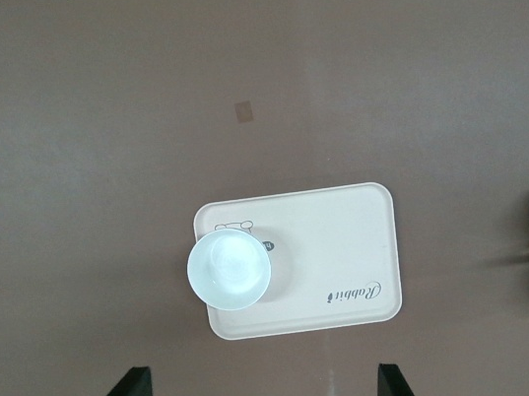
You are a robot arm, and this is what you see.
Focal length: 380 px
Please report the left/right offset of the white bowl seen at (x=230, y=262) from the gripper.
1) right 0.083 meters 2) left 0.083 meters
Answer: 2) left 0.083 meters
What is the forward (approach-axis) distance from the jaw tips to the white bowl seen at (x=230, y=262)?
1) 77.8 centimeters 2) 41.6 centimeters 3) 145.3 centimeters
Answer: 2) 41.6 centimeters
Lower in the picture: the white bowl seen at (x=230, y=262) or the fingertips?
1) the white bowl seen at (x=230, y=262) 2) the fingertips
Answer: 2) the fingertips
